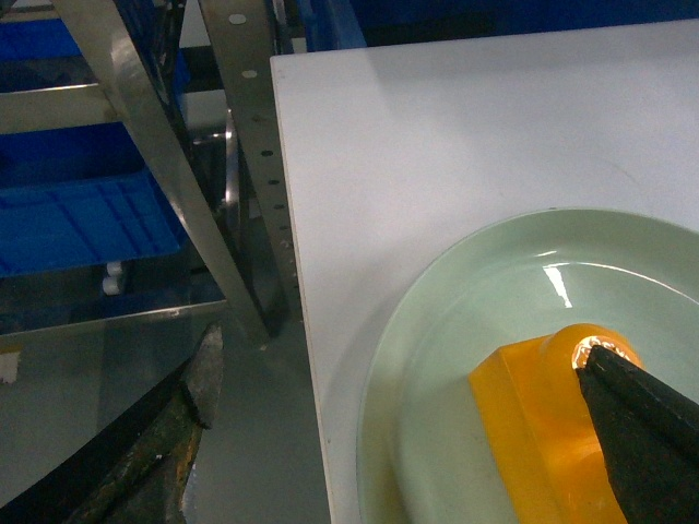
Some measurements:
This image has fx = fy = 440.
What's the z-distance of the yellow block located at (540, 425) from the camera? Don't use digits.
Eleven centimetres

What two moves in the plane at right angles to the fingers would put the TCP in line with the yellow block located at (540, 425)? Don't use digits.
Right by four centimetres / down by two centimetres

